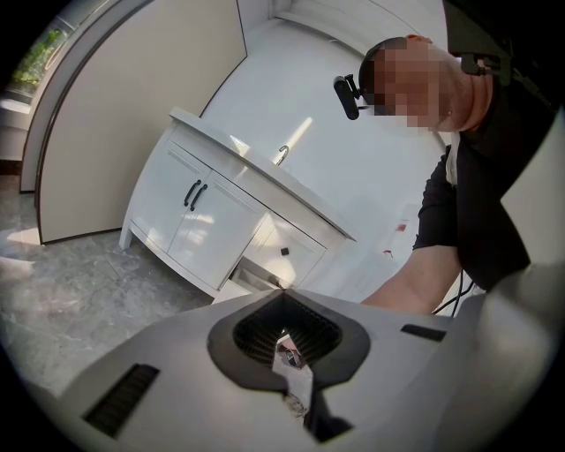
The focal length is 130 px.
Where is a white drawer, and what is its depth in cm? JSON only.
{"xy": [275, 236], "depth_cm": 55.2}
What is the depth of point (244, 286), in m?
0.56
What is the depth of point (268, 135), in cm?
92.7
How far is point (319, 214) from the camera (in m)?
0.53
